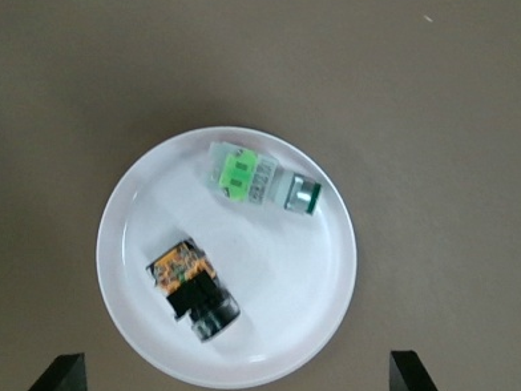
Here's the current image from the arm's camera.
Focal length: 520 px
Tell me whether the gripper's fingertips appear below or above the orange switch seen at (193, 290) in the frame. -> below
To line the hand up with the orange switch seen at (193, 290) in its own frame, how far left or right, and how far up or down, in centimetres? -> left 4.1 cm and down 4.2 cm
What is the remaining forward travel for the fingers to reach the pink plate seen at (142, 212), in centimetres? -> 21.8 cm
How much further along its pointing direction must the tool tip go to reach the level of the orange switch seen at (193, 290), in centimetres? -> 18.5 cm
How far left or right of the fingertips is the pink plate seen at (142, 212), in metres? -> left 0.082 m
